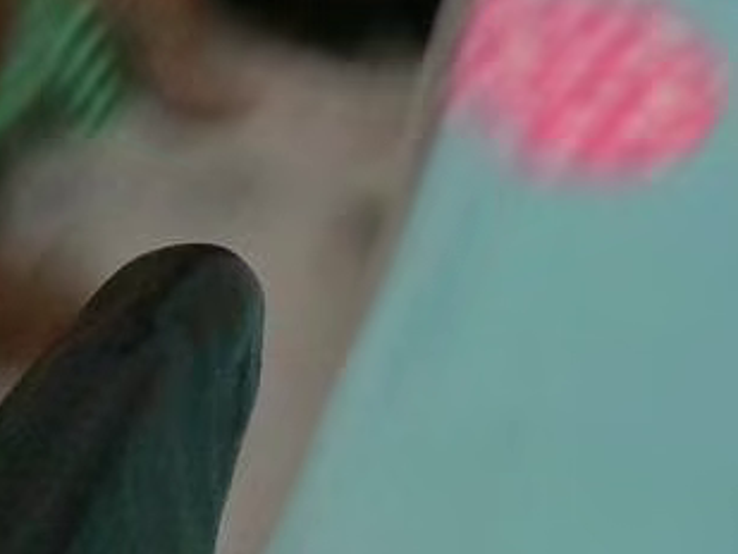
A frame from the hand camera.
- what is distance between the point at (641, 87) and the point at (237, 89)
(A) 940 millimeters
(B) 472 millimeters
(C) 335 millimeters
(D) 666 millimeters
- (D) 666 millimeters
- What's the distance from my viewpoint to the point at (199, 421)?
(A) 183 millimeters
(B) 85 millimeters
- (B) 85 millimeters
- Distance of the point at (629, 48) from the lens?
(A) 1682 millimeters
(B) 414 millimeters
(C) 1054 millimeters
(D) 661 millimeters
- (B) 414 millimeters
